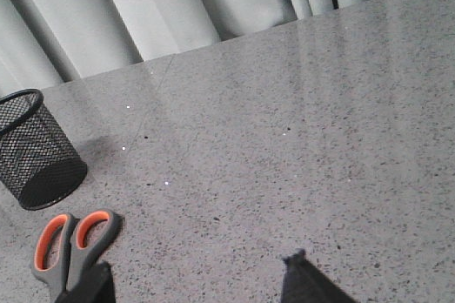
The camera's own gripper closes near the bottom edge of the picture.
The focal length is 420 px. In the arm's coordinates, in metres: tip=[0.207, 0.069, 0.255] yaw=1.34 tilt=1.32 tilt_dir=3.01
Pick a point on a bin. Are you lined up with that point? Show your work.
Bin: pixel (23, 148)
Going straight down, the gripper lands: below the image
Gap right in the image ≈ -0.206 m
Gap up in the image ≈ 0.281 m
Image right, in the arm's axes = (cos(yaw), sin(yaw)) = (cos(1.34), sin(1.34)) = (0.229, 0.973)
Image up, in the arm's axes = (-sin(yaw), cos(yaw)) = (-0.973, 0.229)
Move = gap right · image right + gap up · image up = -0.206 · (0.229, 0.973) + 0.281 · (-0.973, 0.229) = (-0.321, -0.136) m
Goal = tip + move = (0.207, 0.069) + (-0.321, -0.136) = (-0.114, -0.067) m
Distance to move = √((-0.321)² + (-0.136)²) = 0.349 m
Lined up (within 0.02 m)? 0.349 ≥ 0.02, so no
